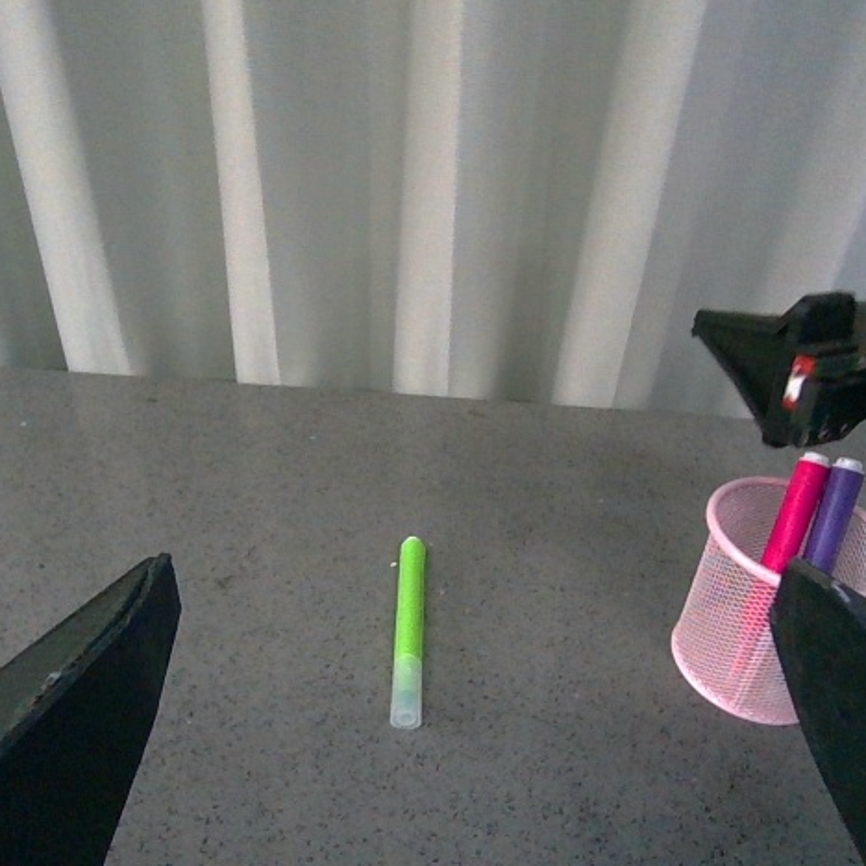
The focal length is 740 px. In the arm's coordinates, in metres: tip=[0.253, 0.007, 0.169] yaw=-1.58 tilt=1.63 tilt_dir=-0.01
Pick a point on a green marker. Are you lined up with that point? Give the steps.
Green marker: at (409, 628)
Going straight down, the gripper lands: below the picture
Gap right in the picture ≈ 0.003 m
Gap up in the picture ≈ 0.243 m
Picture right, in the arm's axes = (cos(yaw), sin(yaw)) = (cos(-1.58), sin(-1.58)) = (-0.009, -1.000)
Picture up, in the arm's axes = (-sin(yaw), cos(yaw)) = (1.000, -0.009)
Move = gap right × picture right + gap up × picture up = 0.003 × (-0.009, -1.000) + 0.243 × (1.000, -0.009) = (0.243, -0.005) m
New position = tip + move = (0.253, 0.007) + (0.243, -0.005) = (0.496, 0.002) m
Distance to move = √(0.243² + (-0.005)²) = 0.243 m
Lined up (within 0.02 m)? 0.243 ≥ 0.02, so no
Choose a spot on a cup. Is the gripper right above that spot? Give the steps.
Cup: at (744, 617)
Going straight down, the gripper lands: below the picture
Gap right in the picture ≈ 0.165 m
Gap up in the picture ≈ 0.201 m
Picture right, in the arm's axes = (cos(yaw), sin(yaw)) = (cos(-1.58), sin(-1.58)) = (-0.009, -1.000)
Picture up, in the arm's axes = (-sin(yaw), cos(yaw)) = (1.000, -0.009)
Move = gap right × picture right + gap up × picture up = 0.165 × (-0.009, -1.000) + 0.201 × (1.000, -0.009) = (0.200, -0.167) m
New position = tip + move = (0.253, 0.007) + (0.200, -0.167) = (0.453, -0.160) m
Distance to move = √(0.200² + (-0.167)²) = 0.261 m
Lined up (within 0.02 m)? 0.261 ≥ 0.02, so no
